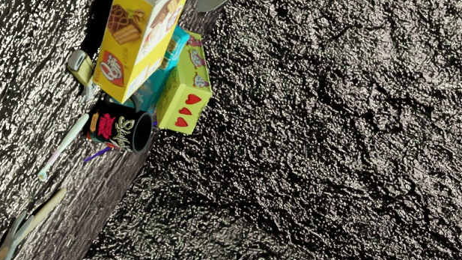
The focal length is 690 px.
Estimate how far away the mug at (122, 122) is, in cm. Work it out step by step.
Edges: (88, 113), (152, 134)
Actual size across the line of sight ~ 12.9 cm
Size in the image = sqrt((152 - 88)**2 + (134 - 113)**2) = 67 px
Distance = focal length * actual size / size in the image = 690 * 12.9 / 67 = 132.9 cm
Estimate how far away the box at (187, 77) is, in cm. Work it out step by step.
Edges: (200, 35), (159, 128)
Actual size across the line of sight ~ 21.3 cm
Size in the image = sqrt((200 - 159)**2 + (128 - 35)**2) = 102 px
Distance = focal length * actual size / size in the image = 690 * 21.3 / 102 = 144.1 cm
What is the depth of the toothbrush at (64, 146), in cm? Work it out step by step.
Edges: (85, 113), (39, 180)
Actual size across the line of sight ~ 14.0 cm
Size in the image = sqrt((85 - 39)**2 + (180 - 113)**2) = 81 px
Distance = focal length * actual size / size in the image = 690 * 14.0 / 81 = 119.3 cm
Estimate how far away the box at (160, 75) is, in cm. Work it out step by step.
Edges: (189, 34), (136, 110)
Actual size across the line of sight ~ 19.1 cm
Size in the image = sqrt((189 - 136)**2 + (110 - 34)**2) = 93 px
Distance = focal length * actual size / size in the image = 690 * 19.1 / 93 = 141.7 cm
